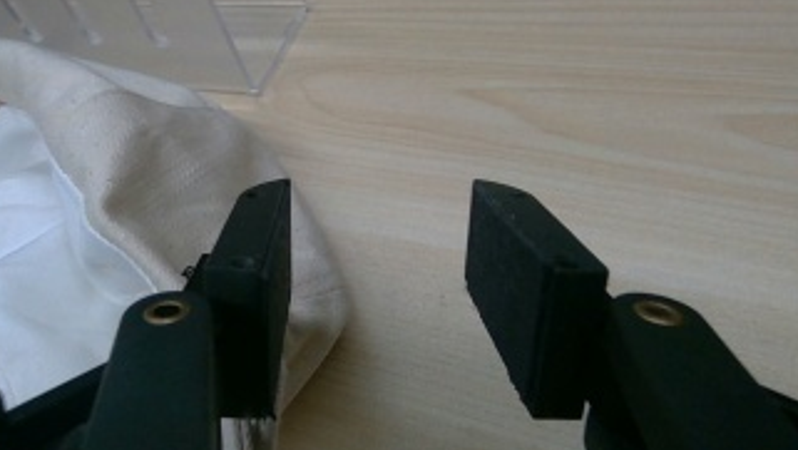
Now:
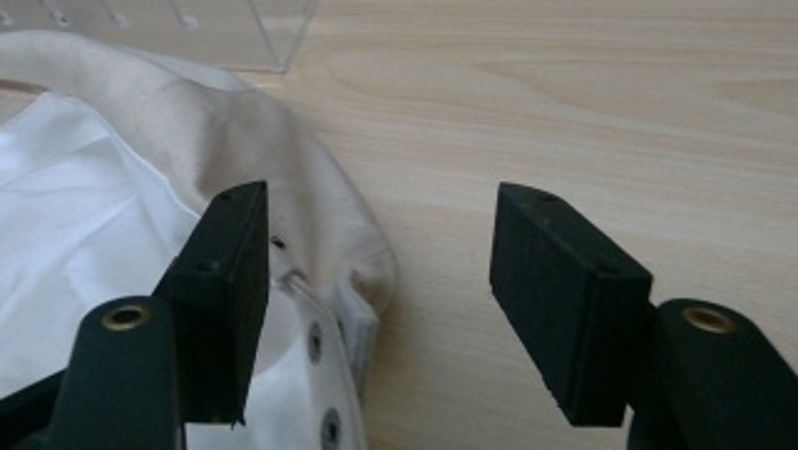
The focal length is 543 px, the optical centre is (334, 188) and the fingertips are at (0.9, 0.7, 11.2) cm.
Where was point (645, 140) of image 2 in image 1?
[640, 176]
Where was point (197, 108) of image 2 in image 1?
[126, 119]
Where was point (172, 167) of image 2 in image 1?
[86, 183]
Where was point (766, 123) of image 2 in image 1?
[777, 160]
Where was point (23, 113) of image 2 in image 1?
out of view
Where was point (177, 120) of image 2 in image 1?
[100, 131]
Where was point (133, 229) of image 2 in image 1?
[52, 252]
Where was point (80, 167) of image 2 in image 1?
[25, 185]
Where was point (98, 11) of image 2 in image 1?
[70, 26]
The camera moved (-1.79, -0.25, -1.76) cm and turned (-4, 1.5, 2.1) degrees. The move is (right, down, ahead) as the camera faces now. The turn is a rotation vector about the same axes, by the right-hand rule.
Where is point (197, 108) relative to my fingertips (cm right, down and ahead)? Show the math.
Same point in image 1: (126, 119)
Lens distortion: small
With the camera's turn undone = (126, 119) rotated by (4, -1.5, -2.1) degrees = (104, 87)
Disparity in x = 104 - 197 = -93 px
Pixels from centre = 104 - 334 = -230 px
Depth = (focal length × move right - pixels from centre × move ahead) / disparity = (543 × (-1.79) - (-230) × (-1.76)) / (-93) = (-971.97 - 404.8) / (-93) = -1376.77 / (-93) = 14.8 cm
Right of the camera = (x - centre x) × depth / focal length = (197 - 334) × 14.8 / 543 = -3.7 cm
Down from the camera = (y - centre y) × depth / focal length = (108 - 188) × 14.8 / 543 = -2.2 cm
From the fingertips = (right, down, depth) - fingertips = (-3.7, -2.2, 14.8) - (0.9, 0.7, 11.2) = (-4.6, -2.9, 3.6) cm
Between the fingers? no
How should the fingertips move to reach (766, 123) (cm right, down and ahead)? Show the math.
Same point in image 1: (777, 160)
Lens distortion: small
With the camera's turn undone = (777, 160) rotated by (4, -1.5, -2.1) degrees = (755, 107)
Disparity in y = 107 - 123 = -16 px
Pixels from centre = 107 - 188 = -81 px
Depth = (focal length × move down - pixels from centre × move ahead) / disparity = (543 × (-0.25) - (-81) × (-1.76)) / (-16) = (-135.75 - 142.56) / (-16) = -278.31 / (-16) = 17.4 cm
Right of the camera ≈ 14.0 cm
Down from the camera ≈ -2.1 cm
From the fingertips = (right, down, depth) - fingertips = (14.0, -2.1, 17.4) - (0.9, 0.7, 11.2) = (13.1, -2.8, 6.2) cm
Between the fingers? no
